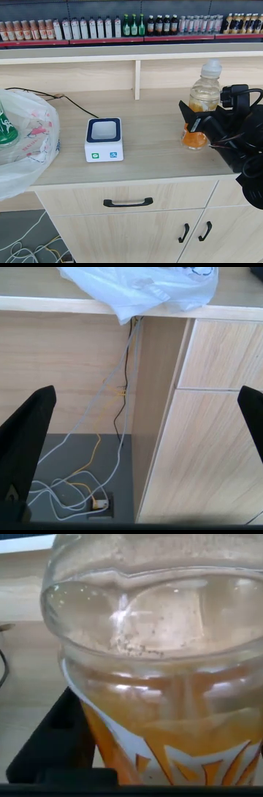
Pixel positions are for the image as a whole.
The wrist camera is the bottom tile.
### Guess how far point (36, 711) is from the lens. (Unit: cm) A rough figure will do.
30 centimetres

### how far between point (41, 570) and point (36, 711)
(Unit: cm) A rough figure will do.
34 centimetres

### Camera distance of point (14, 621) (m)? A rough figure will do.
0.62 metres

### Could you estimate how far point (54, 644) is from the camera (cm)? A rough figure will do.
46 centimetres

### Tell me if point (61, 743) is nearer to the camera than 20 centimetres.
yes

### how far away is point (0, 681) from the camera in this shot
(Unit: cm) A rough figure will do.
37 centimetres

